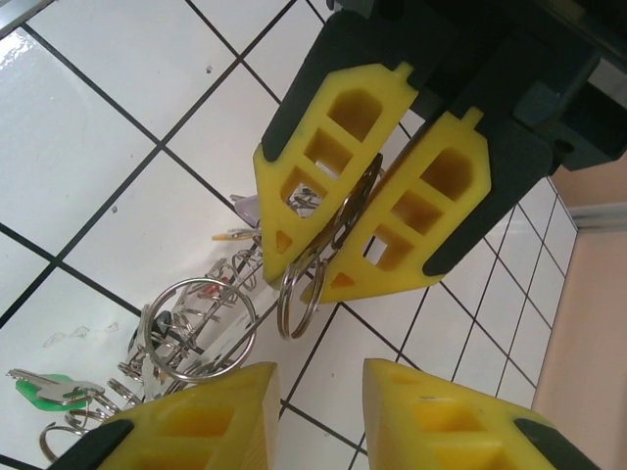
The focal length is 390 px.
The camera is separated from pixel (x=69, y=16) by 9in.
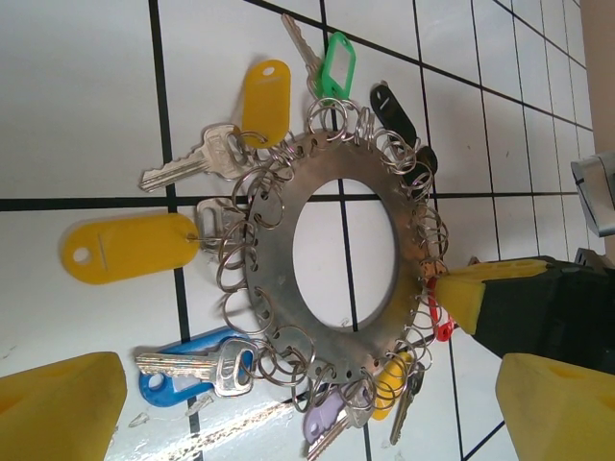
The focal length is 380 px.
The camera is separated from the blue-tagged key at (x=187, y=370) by 6in.
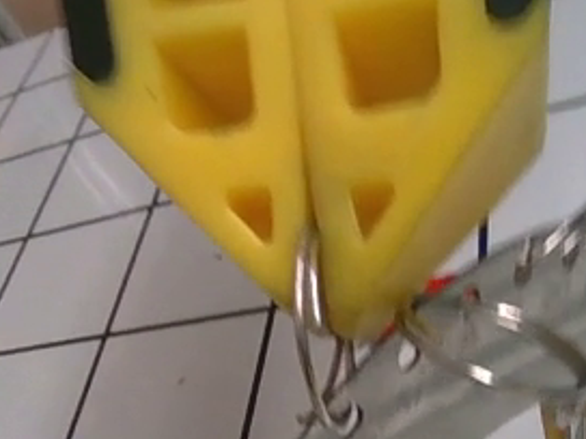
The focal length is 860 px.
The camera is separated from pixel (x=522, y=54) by 3in.
